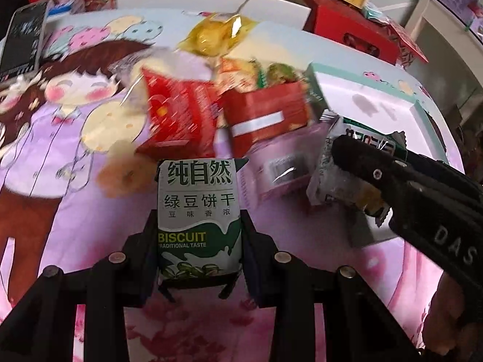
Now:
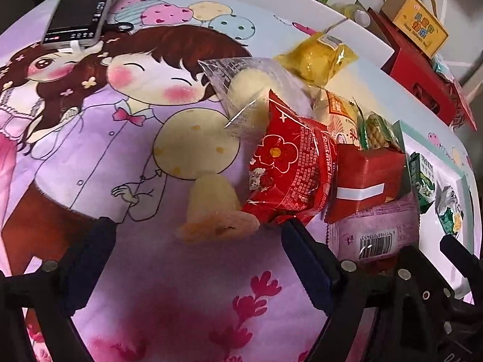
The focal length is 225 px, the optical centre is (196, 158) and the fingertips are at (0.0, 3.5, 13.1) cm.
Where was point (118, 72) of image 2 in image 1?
[53, 90]
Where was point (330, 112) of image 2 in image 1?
[222, 71]
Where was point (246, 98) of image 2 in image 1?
[138, 81]
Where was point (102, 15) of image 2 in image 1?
[37, 51]
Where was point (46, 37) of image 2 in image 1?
out of view
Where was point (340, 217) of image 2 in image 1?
[244, 151]
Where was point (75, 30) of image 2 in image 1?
[20, 67]
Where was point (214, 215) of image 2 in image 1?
[117, 166]
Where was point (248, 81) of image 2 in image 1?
[138, 69]
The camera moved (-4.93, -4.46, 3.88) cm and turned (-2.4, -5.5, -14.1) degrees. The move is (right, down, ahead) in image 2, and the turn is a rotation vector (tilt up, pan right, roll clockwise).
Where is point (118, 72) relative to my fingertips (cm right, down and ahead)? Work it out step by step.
Match in image 1: (53, 90)
Lens distortion: too large to triangulate
Depth by eye: about 18.3 cm
Right of the camera: about -7.0 cm
Down from the camera: about -7.8 cm
Offset = (right, down, depth) - fingertips = (-7.0, -7.8, 18.3) - (0.0, 3.5, 13.1) = (-7.0, -11.3, 5.2) cm
Is that point where the fingertips would close? no
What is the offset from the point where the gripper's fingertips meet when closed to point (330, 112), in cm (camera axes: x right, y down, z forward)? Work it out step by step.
Match in image 1: (222, 71)
Lens distortion: too large to triangulate
Depth by eye: about 16.8 cm
Right of the camera: about 11.7 cm
Down from the camera: about -4.1 cm
Offset = (right, down, depth) - fingertips = (11.7, -4.1, 16.8) - (0.0, 3.5, 13.1) = (11.7, -7.6, 3.7) cm
Is that point where the fingertips would close? no
